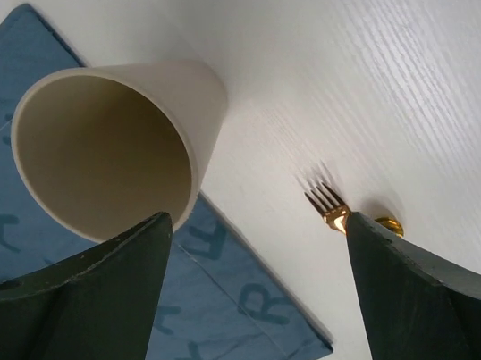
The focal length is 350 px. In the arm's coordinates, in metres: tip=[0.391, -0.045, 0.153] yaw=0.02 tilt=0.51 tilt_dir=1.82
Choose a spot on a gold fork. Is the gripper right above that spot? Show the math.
Gold fork: at (324, 199)
Spot straight below the gripper: (281, 132)
Error right in the picture ≈ 0.038 m
Error up in the picture ≈ -0.057 m
Picture right, in the arm's axes = (cos(yaw), sin(yaw)) = (cos(0.02), sin(0.02)) = (1.000, 0.020)
Picture up, in the arm's axes = (-sin(yaw), cos(yaw)) = (-0.020, 1.000)
Move = error right × picture right + error up × picture up = 0.038 × (1.000, 0.020) + (-0.057) × (-0.020, 1.000) = (0.039, -0.056) m
Target = tip + move = (0.391, -0.045) + (0.039, -0.056) = (0.430, -0.101) m
Distance to move = √(0.039² + (-0.056)²) = 0.068 m
Lined up (within 0.02 m)? 0.068 ≥ 0.02, so no
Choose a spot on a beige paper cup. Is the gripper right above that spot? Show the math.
Beige paper cup: at (114, 141)
Spot straight below the gripper: (281, 132)
Error right in the picture ≈ -0.098 m
Error up in the picture ≈ 0.009 m (as if seen from straight overhead; perspective puts the point's pixel below the landing spot)
Picture right, in the arm's axes = (cos(yaw), sin(yaw)) = (cos(0.02), sin(0.02)) = (1.000, 0.020)
Picture up, in the arm's axes = (-sin(yaw), cos(yaw)) = (-0.020, 1.000)
Move = error right × picture right + error up × picture up = -0.098 × (1.000, 0.020) + 0.009 × (-0.020, 1.000) = (-0.098, 0.007) m
Target = tip + move = (0.391, -0.045) + (-0.098, 0.007) = (0.293, -0.038) m
Distance to move = √((-0.098)² + 0.007²) = 0.098 m
Lined up (within 0.02 m)? 0.098 ≥ 0.02, so no
